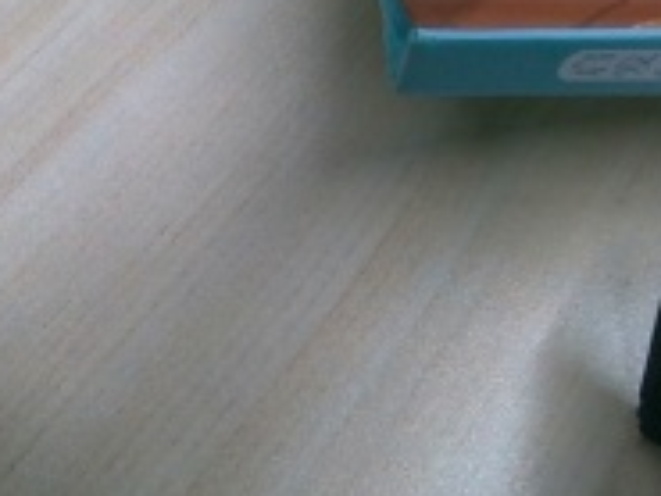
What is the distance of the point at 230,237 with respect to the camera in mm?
107

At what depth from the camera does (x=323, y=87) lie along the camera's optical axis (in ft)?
0.395

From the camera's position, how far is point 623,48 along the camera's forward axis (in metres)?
0.087

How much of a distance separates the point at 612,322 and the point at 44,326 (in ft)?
0.248

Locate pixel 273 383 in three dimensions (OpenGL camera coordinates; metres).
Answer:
(-0.008, -0.017, -0.100)

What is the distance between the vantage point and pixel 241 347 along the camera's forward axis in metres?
0.101

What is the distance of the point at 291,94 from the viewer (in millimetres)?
119

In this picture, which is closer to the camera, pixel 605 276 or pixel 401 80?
pixel 401 80

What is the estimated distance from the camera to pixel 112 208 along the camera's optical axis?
106 mm

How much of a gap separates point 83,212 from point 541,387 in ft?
0.214

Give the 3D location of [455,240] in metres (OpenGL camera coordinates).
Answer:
(0.017, 0.001, -0.113)

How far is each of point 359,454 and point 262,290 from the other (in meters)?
0.024

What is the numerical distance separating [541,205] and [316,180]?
3.2cm

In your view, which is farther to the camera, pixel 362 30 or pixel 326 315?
pixel 362 30

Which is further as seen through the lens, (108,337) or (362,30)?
(362,30)

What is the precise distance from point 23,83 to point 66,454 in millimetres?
56

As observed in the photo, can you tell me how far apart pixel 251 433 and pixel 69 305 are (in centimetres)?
2.9

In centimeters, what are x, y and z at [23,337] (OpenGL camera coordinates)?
(-4.0, -1.2, -9.7)

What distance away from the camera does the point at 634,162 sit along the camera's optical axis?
0.124 m

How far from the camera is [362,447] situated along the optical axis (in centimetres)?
9.9

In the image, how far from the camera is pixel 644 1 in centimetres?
8.7
